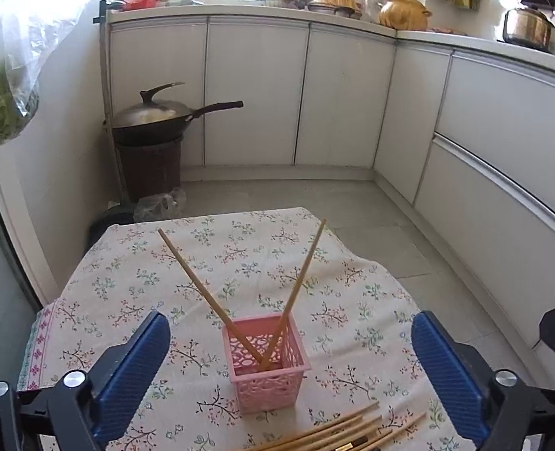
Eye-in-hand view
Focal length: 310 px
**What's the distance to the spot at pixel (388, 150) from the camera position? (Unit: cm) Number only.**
132.7

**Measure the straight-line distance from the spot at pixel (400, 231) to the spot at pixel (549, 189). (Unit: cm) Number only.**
67.4

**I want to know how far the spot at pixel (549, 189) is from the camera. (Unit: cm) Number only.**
53.3

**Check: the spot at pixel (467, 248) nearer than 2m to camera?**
yes

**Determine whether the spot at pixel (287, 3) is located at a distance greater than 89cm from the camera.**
yes

